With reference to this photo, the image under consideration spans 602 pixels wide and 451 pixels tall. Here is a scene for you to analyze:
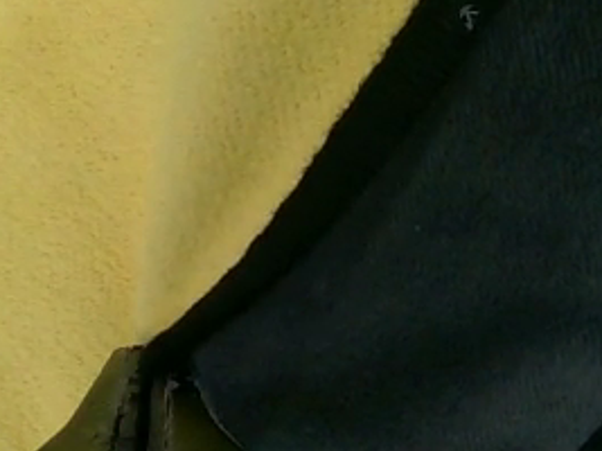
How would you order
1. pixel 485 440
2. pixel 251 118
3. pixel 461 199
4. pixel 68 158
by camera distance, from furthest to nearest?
1. pixel 485 440
2. pixel 461 199
3. pixel 68 158
4. pixel 251 118

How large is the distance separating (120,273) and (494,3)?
0.08 metres

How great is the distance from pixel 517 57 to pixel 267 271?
65 millimetres

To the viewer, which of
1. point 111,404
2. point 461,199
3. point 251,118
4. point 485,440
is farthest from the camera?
point 485,440

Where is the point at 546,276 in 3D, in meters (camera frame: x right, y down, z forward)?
(0.049, 0.010, 0.183)

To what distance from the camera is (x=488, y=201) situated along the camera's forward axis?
0.18 meters

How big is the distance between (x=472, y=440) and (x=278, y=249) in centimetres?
8.2

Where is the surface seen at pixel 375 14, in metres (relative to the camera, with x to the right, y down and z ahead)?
(0.011, -0.031, 0.131)

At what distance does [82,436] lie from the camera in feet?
0.33

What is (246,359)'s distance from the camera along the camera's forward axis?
0.621 feet

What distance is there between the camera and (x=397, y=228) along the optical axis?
0.582 feet

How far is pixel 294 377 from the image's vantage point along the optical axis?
0.19 meters

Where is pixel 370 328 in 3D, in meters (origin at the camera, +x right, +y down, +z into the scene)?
(0.014, 0.021, 0.187)

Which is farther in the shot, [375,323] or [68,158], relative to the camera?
[375,323]

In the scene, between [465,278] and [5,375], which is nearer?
[5,375]

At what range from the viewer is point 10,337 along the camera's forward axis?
15.9 centimetres

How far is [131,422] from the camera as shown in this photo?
0.11 metres

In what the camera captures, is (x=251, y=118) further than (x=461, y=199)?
No

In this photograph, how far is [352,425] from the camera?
0.647ft

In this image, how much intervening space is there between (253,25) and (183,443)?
0.07 metres

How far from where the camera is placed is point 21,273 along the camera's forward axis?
0.519ft

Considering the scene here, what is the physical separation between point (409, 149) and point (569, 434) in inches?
2.91

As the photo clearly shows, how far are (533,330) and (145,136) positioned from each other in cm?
9.1
